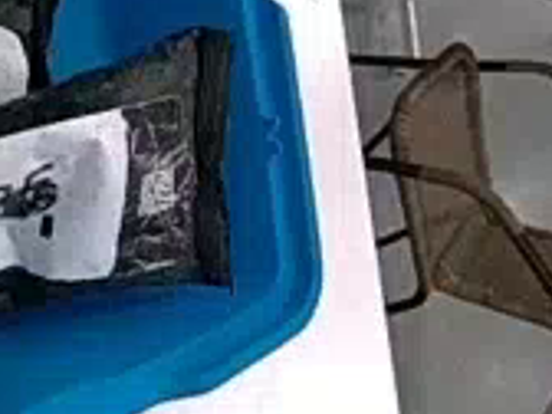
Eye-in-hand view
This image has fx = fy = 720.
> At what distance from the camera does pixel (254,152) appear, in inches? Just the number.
10.2
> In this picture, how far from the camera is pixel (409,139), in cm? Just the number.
127.0
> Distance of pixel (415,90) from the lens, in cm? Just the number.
128.2
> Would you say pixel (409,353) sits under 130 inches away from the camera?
Yes.
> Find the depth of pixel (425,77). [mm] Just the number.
1311
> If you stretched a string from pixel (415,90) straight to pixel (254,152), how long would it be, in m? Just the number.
1.070
